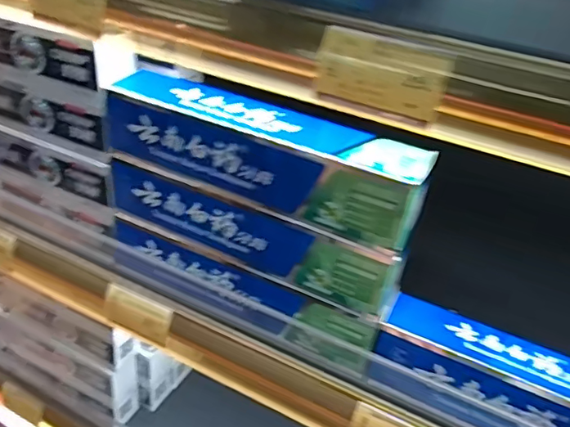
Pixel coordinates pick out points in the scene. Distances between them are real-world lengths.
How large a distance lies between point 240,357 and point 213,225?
12.0 centimetres

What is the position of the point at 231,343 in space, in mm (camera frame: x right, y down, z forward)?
(-44, 106, 428)

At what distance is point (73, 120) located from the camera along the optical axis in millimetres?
404

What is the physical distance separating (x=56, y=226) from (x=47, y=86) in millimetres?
134

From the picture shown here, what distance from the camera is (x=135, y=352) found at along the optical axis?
57.4 centimetres

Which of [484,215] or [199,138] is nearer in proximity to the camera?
[199,138]

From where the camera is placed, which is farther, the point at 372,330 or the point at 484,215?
the point at 484,215

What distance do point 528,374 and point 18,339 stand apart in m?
0.568

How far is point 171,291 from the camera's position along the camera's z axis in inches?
17.00

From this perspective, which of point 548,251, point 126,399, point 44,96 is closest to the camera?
point 44,96

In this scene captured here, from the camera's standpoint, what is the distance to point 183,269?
421mm

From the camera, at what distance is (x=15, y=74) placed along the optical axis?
1.344 feet

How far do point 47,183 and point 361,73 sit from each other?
1.034 feet

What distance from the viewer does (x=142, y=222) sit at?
0.419m

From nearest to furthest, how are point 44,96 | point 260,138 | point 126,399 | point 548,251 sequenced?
point 260,138 → point 44,96 → point 126,399 → point 548,251

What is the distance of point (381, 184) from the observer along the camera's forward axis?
0.987ft

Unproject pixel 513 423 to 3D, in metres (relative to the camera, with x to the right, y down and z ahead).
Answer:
(0.148, 0.135, 0.342)

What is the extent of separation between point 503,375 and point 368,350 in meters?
0.087

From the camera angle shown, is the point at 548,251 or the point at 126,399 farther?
the point at 548,251

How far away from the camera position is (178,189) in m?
0.386

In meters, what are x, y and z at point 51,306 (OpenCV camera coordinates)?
(-0.252, 0.100, 0.557)

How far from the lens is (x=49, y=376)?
621mm

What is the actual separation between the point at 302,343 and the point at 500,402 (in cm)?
13.9
